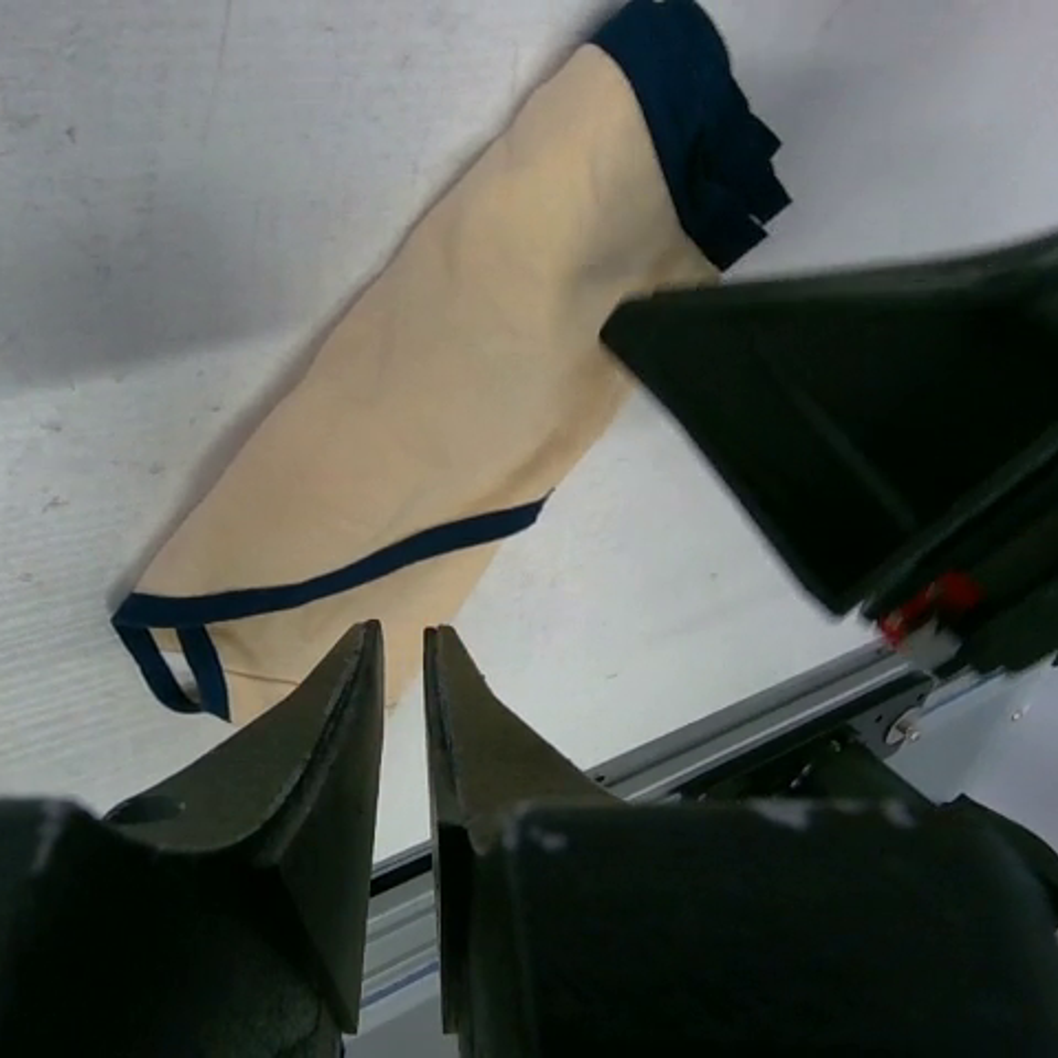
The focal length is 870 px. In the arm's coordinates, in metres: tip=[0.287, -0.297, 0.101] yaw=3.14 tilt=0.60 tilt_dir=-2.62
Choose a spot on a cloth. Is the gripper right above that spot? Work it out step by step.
Cloth: at (457, 391)
Spot straight below the gripper: (239, 432)
Gap right in the image ≈ 0.057 m
Gap up in the image ≈ 0.001 m
Image right, in the arm's axes = (cos(yaw), sin(yaw)) = (cos(3.14), sin(3.14)) = (-1.000, 0.002)
Image up, in the arm's axes = (-sin(yaw), cos(yaw)) = (-0.002, -1.000)
Move = gap right * image right + gap up * image up = 0.057 * (-1.000, 0.002) + 0.001 * (-0.002, -1.000) = (-0.057, -0.001) m
New position = tip + move = (0.287, -0.297) + (-0.057, -0.001) = (0.230, -0.298) m
Length of the move = sqrt((-0.057)^2 + (-0.001)^2) = 0.057 m
Lined up (within 0.02 m)? 0.057 >= 0.02, so no
